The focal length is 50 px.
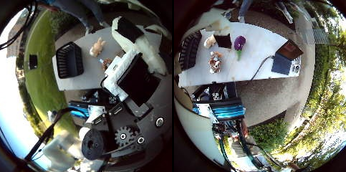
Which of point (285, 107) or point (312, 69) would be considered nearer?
point (285, 107)

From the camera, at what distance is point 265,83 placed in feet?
4.088

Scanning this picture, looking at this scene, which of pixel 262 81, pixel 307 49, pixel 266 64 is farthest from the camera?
pixel 307 49

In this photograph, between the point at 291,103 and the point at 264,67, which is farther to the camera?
the point at 291,103

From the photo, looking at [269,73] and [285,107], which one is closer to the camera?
[269,73]

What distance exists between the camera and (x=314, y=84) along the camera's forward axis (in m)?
2.906

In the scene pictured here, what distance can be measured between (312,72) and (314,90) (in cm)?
157.0

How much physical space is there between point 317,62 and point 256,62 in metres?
4.930

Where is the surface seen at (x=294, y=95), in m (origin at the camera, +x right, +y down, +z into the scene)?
(1.512, 0.480, 2.077)

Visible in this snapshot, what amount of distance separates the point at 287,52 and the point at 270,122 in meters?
2.279

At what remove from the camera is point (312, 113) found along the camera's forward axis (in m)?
3.266

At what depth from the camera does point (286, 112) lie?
2.187 m

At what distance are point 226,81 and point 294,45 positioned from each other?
0.819m

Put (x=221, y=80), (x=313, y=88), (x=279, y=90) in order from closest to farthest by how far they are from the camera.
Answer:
(x=221, y=80) < (x=279, y=90) < (x=313, y=88)

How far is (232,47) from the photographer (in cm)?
37.8

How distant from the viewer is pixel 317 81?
8.697ft

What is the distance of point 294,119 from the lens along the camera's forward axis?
3544mm

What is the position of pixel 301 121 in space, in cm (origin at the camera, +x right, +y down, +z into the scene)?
(458.6, 445.0, 447.1)

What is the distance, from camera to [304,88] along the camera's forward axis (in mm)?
2423

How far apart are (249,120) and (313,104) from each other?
523.6 cm

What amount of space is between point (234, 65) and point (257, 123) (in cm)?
181.7

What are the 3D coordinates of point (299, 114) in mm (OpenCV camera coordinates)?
(3160, 2576, 3579)

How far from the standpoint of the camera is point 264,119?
1660mm
